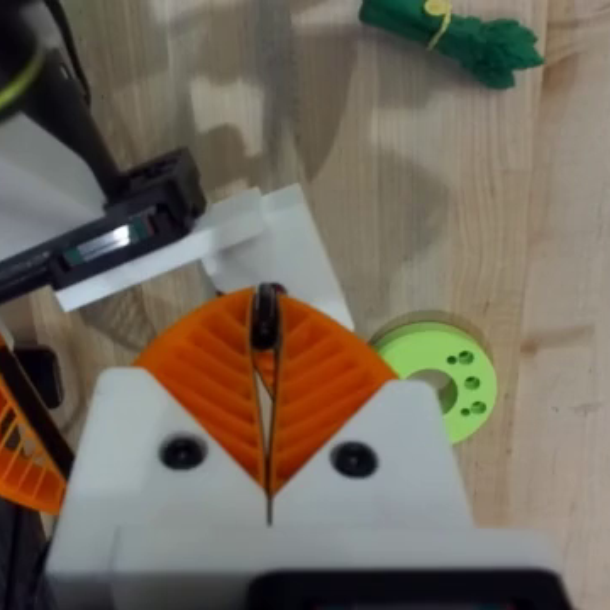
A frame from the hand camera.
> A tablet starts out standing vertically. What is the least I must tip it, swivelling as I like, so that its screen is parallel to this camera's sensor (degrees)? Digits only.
68
